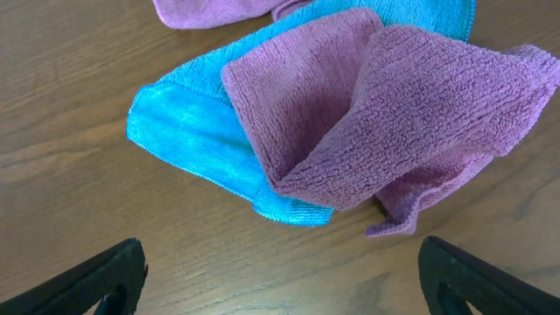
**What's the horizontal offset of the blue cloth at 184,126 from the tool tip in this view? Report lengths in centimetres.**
left by 8.1

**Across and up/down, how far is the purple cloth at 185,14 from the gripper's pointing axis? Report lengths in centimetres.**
left by 8.3, then up by 8.2

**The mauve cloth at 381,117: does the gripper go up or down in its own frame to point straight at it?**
up

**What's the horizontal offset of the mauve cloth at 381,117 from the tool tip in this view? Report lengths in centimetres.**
right by 5.3

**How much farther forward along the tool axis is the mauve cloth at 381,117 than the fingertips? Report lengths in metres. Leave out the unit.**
0.068

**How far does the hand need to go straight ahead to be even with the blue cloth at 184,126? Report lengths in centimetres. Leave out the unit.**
15.8

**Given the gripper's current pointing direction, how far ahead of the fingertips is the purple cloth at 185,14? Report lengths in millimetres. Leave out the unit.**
208

